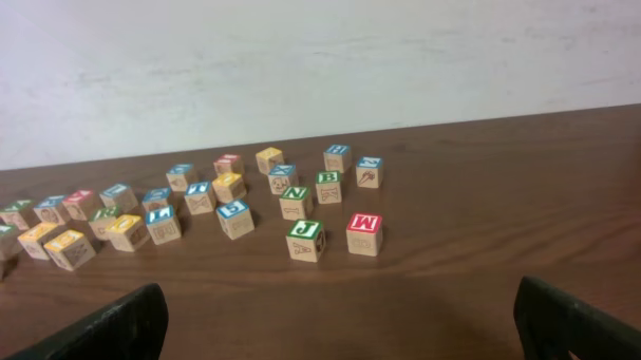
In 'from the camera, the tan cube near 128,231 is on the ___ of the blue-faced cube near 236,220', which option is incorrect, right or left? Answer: Right.
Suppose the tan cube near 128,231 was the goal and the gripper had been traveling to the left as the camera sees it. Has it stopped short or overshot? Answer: Stopped short.
